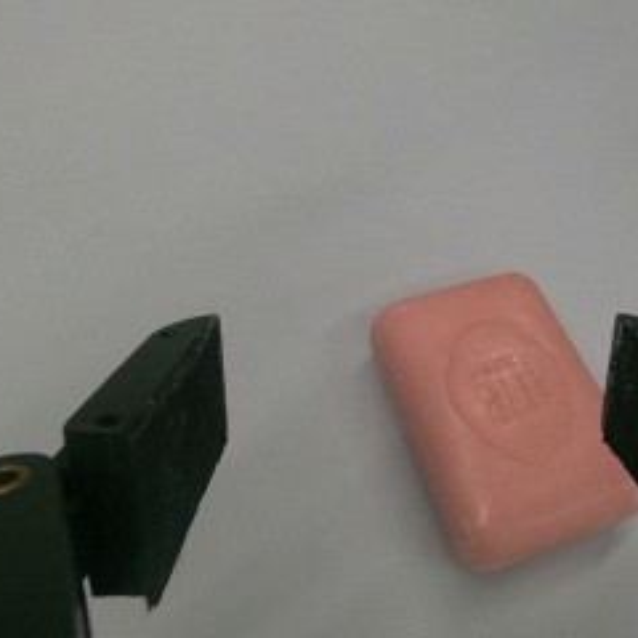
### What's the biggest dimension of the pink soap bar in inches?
roughly 2.9 inches

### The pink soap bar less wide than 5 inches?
yes

